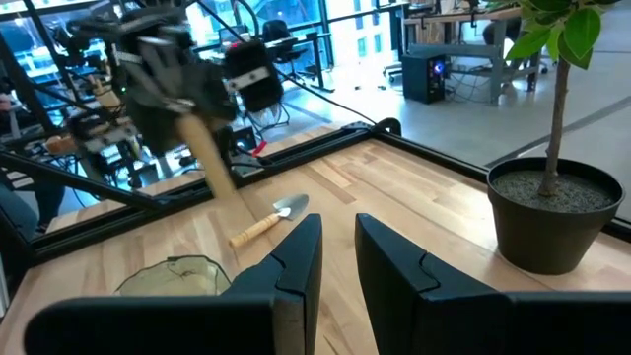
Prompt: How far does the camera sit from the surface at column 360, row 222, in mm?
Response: around 100 millimeters

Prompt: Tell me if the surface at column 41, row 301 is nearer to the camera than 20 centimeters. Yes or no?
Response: no

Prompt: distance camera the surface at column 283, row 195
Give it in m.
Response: around 0.617 meters

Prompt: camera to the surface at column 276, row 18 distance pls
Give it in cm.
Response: around 467.6 centimeters

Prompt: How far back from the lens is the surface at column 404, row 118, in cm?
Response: around 334.8 centimeters

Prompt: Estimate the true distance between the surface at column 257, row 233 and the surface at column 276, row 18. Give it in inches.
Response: around 189.8 inches

